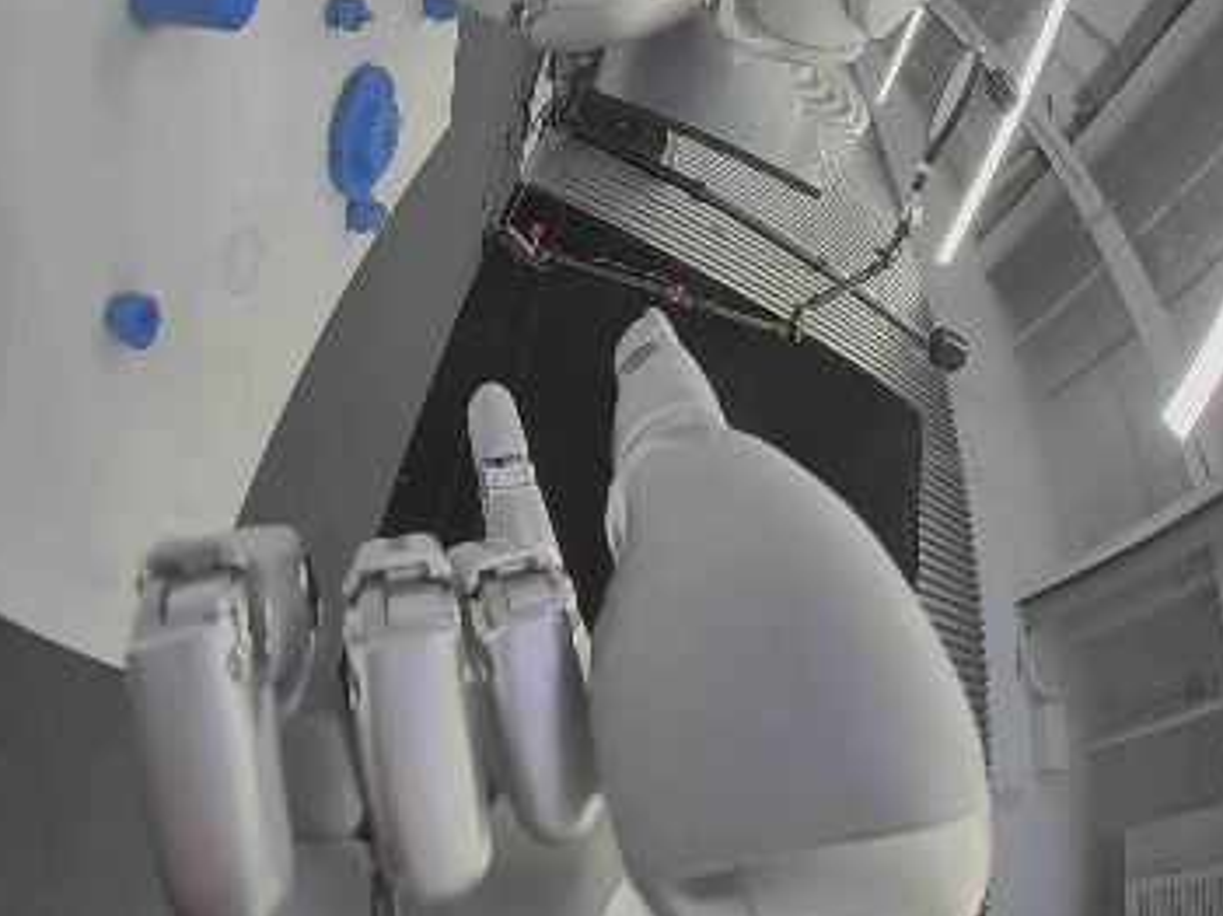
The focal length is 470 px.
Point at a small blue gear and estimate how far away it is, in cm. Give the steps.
Position in the image: (368, 117)
Endpoints: (365, 64), (365, 197)
Span in the image = 197 − 64 = 133 px
Physical span ≈ 6.1 cm
Depth = focal length × physical span / span in the image = 470 × 6.1 / 133 = 21.6 cm
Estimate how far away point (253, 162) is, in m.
0.139
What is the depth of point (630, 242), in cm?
109.0
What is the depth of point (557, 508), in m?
0.926
